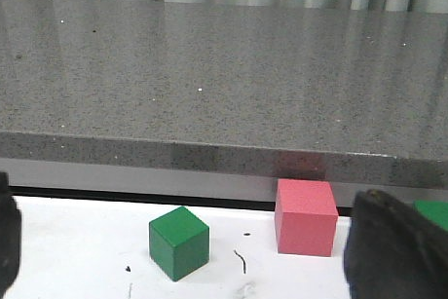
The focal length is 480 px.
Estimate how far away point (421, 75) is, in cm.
77.0
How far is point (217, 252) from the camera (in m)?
0.546
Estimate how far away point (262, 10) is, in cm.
109.6
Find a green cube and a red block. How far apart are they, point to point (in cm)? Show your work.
Green cube: pixel (177, 234), depth ≈ 50.1 cm
Red block: pixel (305, 214), depth ≈ 51.8 cm
Difference across the image ≈ 13.8 cm
Depth difference = 51.8 - 50.1 = 1.7 cm
Straight-line distance = √(difference across the image² + depth difference²) = √(13.8² + 1.7²) = 13.9 cm
